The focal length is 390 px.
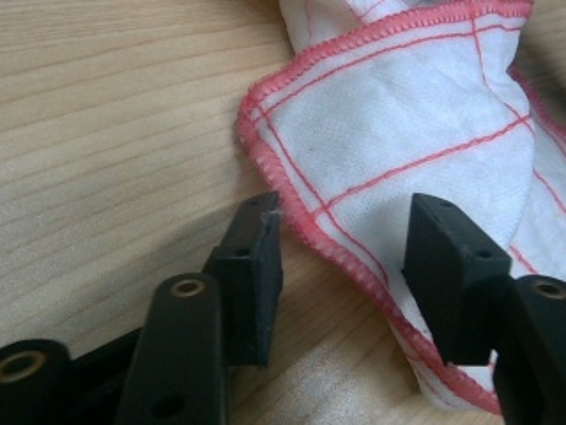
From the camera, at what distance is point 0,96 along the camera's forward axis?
10.8 centimetres

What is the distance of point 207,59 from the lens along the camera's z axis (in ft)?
0.444

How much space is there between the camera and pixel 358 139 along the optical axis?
106 millimetres

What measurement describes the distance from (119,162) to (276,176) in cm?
4.5

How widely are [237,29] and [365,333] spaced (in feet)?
0.386

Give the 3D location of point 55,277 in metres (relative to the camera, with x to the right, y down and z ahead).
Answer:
(-0.054, 0.015, 0.095)

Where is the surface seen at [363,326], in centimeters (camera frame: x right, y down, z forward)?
(2.4, 3.4, 11.4)

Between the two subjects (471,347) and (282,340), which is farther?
(282,340)

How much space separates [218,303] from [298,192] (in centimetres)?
4.5

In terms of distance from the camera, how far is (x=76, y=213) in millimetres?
102

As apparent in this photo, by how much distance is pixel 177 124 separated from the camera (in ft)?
0.398

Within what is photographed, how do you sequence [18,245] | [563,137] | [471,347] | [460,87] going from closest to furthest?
[471,347] < [18,245] < [460,87] < [563,137]

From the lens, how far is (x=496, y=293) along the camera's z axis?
0.067 metres

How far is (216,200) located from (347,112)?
0.151ft

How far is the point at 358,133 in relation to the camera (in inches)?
4.20

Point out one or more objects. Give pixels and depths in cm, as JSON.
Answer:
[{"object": "wooden tabletop", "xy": [68, 115], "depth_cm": 11.1}]

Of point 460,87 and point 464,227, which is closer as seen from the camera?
point 464,227

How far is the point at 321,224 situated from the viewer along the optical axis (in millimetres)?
100
